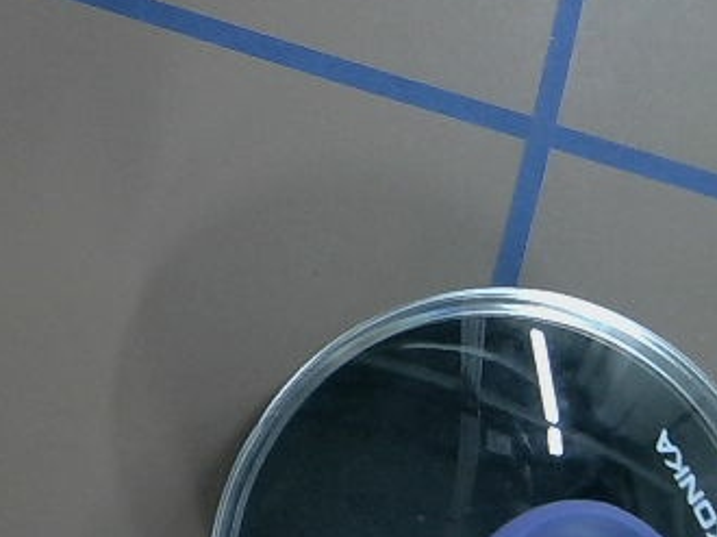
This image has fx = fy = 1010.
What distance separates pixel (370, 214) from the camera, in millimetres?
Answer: around 395 millimetres
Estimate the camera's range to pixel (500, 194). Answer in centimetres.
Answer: around 40.6 centimetres
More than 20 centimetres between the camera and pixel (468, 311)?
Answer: yep
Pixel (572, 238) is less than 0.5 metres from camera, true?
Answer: yep
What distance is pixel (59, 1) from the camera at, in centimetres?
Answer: around 38.0 centimetres
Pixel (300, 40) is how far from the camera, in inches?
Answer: around 15.6 inches
